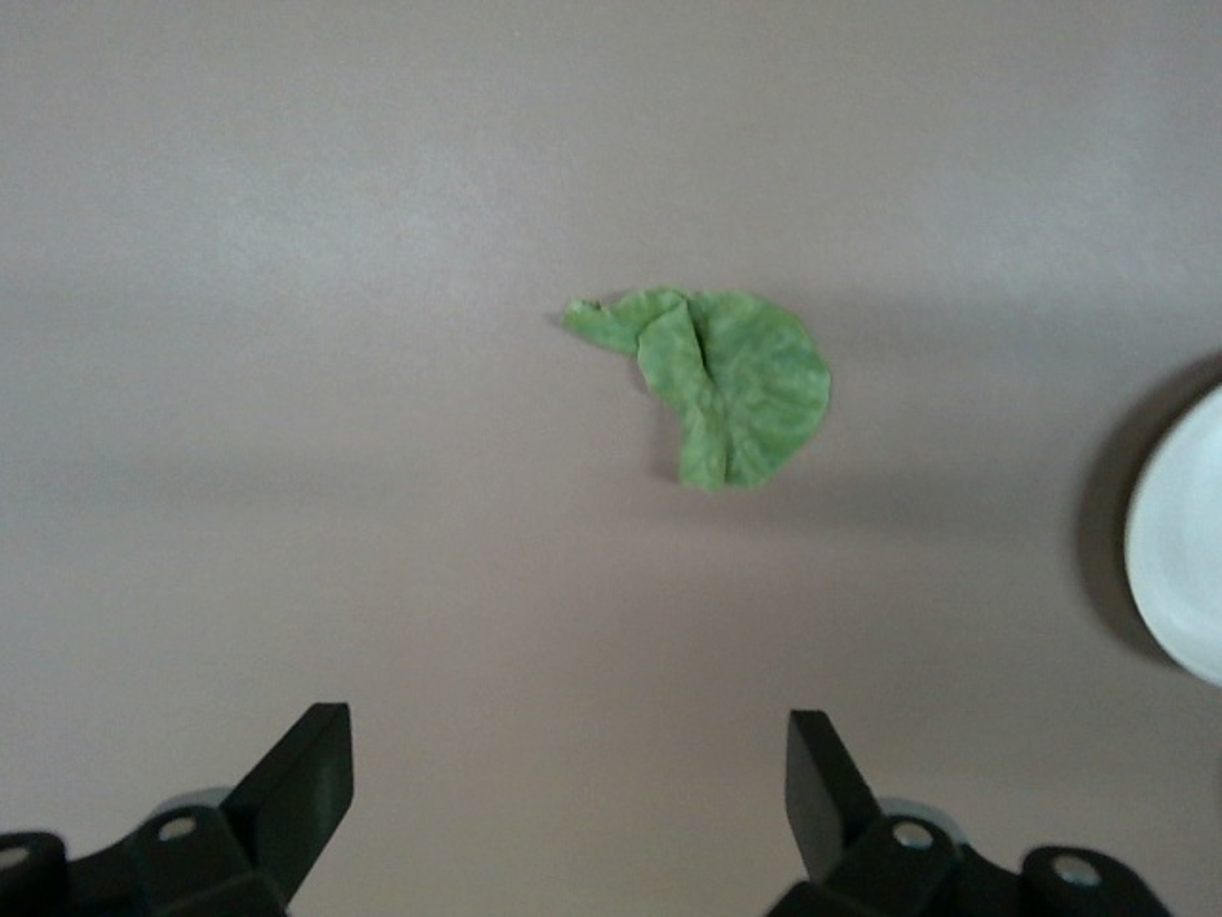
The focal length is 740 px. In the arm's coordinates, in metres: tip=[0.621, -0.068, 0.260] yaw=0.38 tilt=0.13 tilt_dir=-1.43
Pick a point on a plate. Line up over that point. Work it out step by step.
Plate: at (1173, 533)
Spot straight below the gripper: (613, 476)
Error right in the image ~ 0.313 m
Error up in the image ~ -0.033 m
Image right, in the arm's axes = (cos(yaw), sin(yaw)) = (cos(0.38), sin(0.38)) = (0.929, 0.371)
Image up, in the arm's axes = (-sin(yaw), cos(yaw)) = (-0.371, 0.929)
Move = error right * image right + error up * image up = 0.313 * (0.929, 0.371) + (-0.033) * (-0.371, 0.929) = (0.303, 0.085) m
New position = tip + move = (0.621, -0.068) + (0.303, 0.085) = (0.924, 0.017) m
Distance to move = sqrt(0.303**2 + 0.085**2) = 0.315 m
Lined up already (within 0.02 m)? 0.315 >= 0.02, so no
